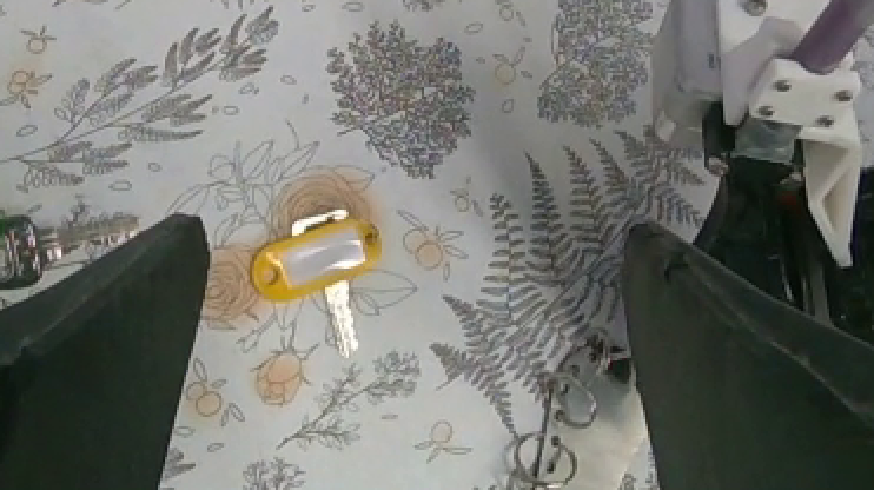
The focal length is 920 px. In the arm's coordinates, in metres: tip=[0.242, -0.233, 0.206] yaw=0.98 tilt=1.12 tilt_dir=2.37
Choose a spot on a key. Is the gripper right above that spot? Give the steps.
Key: pixel (29, 250)
Where the gripper would land: (226, 282)
Error right in the picture ≈ -0.067 m
Error up in the picture ≈ 0.009 m
Picture right, in the arm's axes = (cos(yaw), sin(yaw)) = (cos(0.98), sin(0.98)) = (0.557, 0.830)
Picture up, in the arm's axes = (-sin(yaw), cos(yaw)) = (-0.830, 0.557)
Move = error right × picture right + error up × picture up = -0.067 × (0.557, 0.830) + 0.009 × (-0.830, 0.557) = (-0.045, -0.051) m
New position = tip + move = (0.242, -0.233) + (-0.045, -0.051) = (0.197, -0.284) m
Distance to move = √((-0.045)² + (-0.051)²) = 0.068 m
Lined up (within 0.02 m)? 0.068 ≥ 0.02, so no
